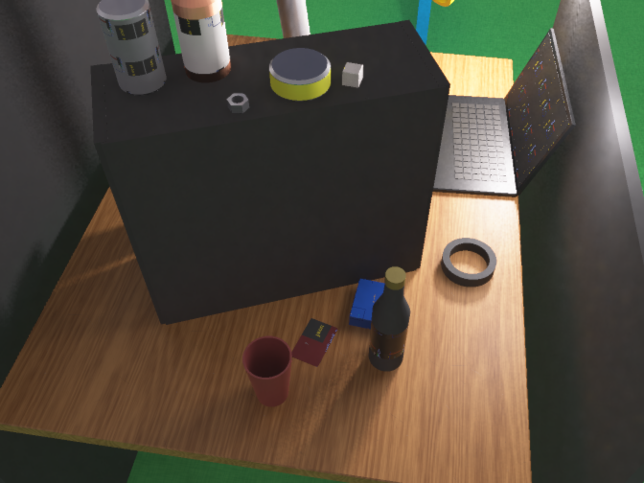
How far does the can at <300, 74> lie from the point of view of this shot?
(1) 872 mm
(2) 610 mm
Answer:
1
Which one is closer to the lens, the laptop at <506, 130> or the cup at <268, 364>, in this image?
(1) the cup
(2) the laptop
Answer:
1
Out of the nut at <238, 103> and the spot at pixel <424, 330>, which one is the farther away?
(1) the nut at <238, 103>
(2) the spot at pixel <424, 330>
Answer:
2
